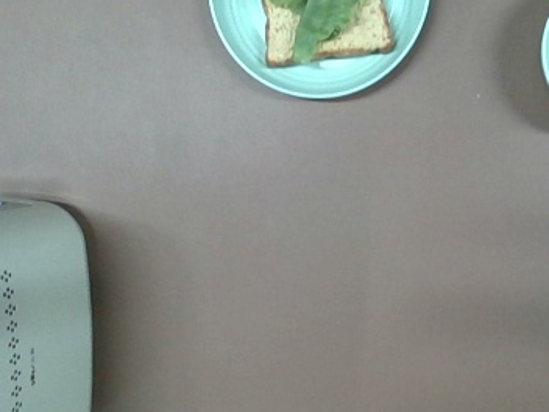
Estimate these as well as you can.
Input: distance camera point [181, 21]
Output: 59 cm
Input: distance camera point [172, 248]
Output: 61 cm
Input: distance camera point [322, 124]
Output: 58 cm
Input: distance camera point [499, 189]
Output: 55 cm
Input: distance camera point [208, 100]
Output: 59 cm
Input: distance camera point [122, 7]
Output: 60 cm
